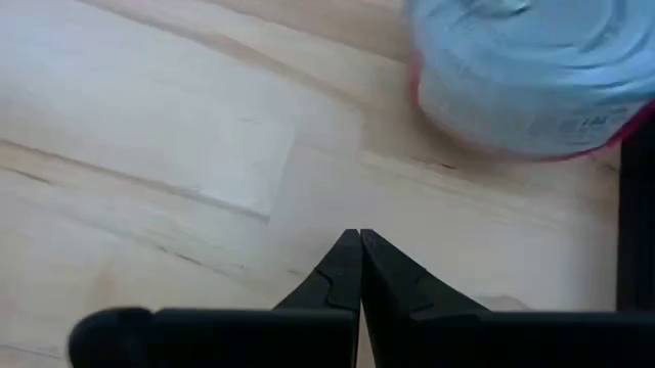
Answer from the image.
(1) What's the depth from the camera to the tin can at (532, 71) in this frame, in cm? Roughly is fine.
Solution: ~10 centimetres
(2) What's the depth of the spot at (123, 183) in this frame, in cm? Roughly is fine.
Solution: ~12 centimetres
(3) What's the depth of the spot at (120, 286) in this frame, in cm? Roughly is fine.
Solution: ~11 centimetres
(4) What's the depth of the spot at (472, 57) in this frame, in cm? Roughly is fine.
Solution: ~11 centimetres
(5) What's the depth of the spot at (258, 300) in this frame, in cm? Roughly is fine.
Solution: ~12 centimetres
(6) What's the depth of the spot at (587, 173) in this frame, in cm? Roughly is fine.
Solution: ~14 centimetres
